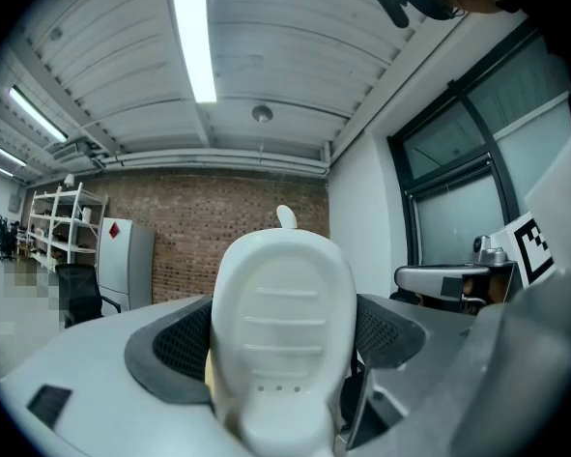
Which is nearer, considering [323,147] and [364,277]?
[364,277]

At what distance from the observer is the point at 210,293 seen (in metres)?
1.71

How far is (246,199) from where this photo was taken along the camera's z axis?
2003 millimetres

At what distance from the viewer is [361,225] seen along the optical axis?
1509 millimetres

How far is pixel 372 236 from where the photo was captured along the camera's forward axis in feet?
4.38

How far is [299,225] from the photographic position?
6.962 ft

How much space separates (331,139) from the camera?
183.5 centimetres

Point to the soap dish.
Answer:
(284, 338)

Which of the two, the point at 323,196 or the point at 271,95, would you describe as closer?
the point at 271,95

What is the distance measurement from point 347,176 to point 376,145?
563mm

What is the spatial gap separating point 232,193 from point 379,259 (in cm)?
196.1

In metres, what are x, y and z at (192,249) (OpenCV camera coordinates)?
(-1.238, 0.289, 1.740)

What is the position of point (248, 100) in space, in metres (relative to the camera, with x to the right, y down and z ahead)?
(-0.388, -1.378, 1.239)

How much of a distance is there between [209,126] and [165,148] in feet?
3.04

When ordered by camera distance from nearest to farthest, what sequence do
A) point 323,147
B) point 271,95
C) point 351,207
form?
point 271,95 < point 351,207 < point 323,147

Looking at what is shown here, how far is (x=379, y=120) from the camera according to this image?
1149 mm

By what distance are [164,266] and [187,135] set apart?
1876 mm

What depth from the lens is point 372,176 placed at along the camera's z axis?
1335mm
